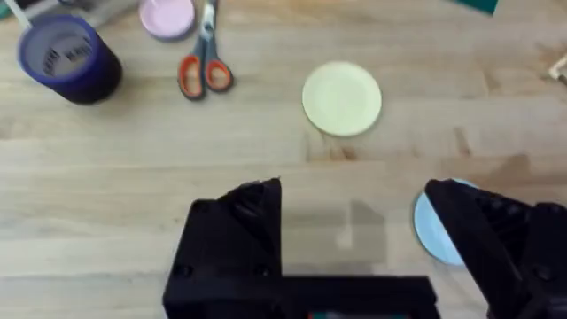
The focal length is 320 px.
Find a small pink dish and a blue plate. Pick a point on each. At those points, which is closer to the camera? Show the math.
Small pink dish: at (168, 16), depth ~ 49.1 cm
Blue plate: at (431, 232), depth ~ 43.2 cm
Comparison: 43.2 < 49.1
Closer: blue plate
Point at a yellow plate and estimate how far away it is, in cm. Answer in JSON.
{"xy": [342, 97], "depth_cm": 47.5}
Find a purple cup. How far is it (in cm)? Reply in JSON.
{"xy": [67, 58], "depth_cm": 46.4}
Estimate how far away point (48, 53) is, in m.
0.433
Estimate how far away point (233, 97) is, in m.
0.474
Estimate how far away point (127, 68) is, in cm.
48.1
